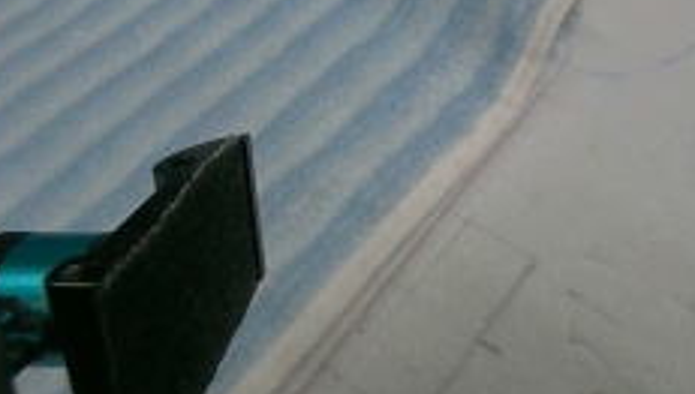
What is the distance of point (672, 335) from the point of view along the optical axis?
134mm

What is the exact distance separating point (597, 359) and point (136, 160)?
135 mm

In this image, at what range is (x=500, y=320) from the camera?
14.5cm

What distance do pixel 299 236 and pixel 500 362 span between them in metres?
0.059

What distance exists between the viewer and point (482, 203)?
0.164 metres

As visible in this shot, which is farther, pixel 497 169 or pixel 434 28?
pixel 434 28

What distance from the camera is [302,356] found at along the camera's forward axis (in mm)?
150

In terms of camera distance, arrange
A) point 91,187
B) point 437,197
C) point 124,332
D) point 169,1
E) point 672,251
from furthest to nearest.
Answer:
point 169,1 > point 91,187 > point 437,197 > point 672,251 > point 124,332

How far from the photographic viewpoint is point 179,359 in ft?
0.267

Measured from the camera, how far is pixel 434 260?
157mm

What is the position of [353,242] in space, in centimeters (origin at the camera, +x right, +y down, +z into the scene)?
(0.2, 1.1, 16.5)

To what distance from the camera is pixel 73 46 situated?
0.233 metres

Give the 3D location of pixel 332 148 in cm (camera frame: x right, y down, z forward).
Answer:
(-0.4, -1.4, 18.4)

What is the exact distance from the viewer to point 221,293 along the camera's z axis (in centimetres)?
9.4

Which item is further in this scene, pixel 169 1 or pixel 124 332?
pixel 169 1

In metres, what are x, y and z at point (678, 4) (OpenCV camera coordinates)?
(0.105, -0.061, 0.190)

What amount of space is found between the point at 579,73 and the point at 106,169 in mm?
138

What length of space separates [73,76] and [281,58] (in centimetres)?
6.8

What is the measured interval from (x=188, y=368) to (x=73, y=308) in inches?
0.80

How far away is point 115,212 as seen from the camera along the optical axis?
18.6 cm

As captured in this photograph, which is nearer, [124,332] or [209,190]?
[124,332]

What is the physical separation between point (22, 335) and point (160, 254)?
0.59 inches

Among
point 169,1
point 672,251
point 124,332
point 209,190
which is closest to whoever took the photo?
point 124,332
